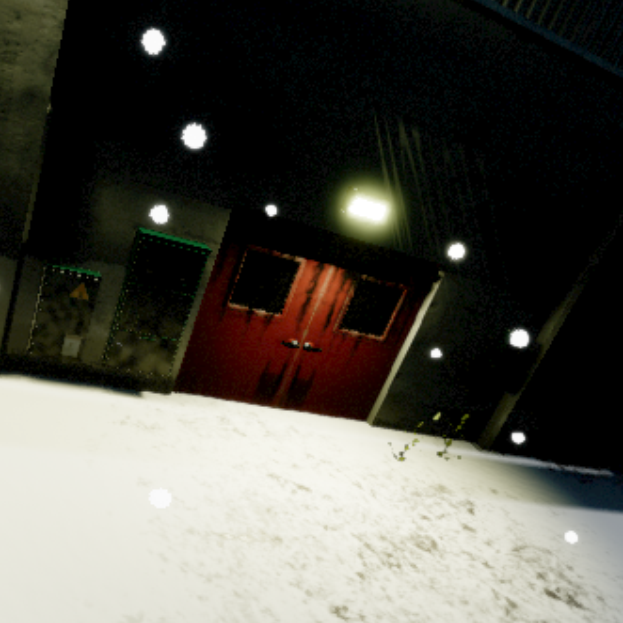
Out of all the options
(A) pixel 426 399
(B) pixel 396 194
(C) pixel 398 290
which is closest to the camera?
(B) pixel 396 194

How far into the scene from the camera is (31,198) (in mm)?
5434

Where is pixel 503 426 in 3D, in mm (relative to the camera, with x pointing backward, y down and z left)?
(-9432, 1767, -2743)

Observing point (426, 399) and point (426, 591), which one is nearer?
point (426, 591)

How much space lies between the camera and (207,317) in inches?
277

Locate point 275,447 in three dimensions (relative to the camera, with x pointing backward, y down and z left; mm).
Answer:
(-6867, 1592, 432)

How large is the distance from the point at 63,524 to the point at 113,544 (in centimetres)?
42

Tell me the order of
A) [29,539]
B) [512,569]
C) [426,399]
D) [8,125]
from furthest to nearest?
[426,399]
[512,569]
[8,125]
[29,539]

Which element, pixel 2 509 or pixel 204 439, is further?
pixel 204 439

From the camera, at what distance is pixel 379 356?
8354mm

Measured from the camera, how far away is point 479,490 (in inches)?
314

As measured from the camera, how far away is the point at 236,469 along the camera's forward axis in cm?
601

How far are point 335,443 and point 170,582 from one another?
3.77 m

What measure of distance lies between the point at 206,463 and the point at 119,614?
2340 millimetres

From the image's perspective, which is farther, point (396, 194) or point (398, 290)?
point (398, 290)

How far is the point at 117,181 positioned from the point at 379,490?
14.3 feet

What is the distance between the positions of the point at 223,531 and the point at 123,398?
7.50 ft

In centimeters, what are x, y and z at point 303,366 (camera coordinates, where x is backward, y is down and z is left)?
(-789, 75, 14)

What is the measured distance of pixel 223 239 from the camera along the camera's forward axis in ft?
22.2

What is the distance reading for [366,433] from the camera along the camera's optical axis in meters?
8.30

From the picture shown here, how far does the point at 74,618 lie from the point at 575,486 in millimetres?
8053

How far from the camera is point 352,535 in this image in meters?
5.72

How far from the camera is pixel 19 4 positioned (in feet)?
16.1
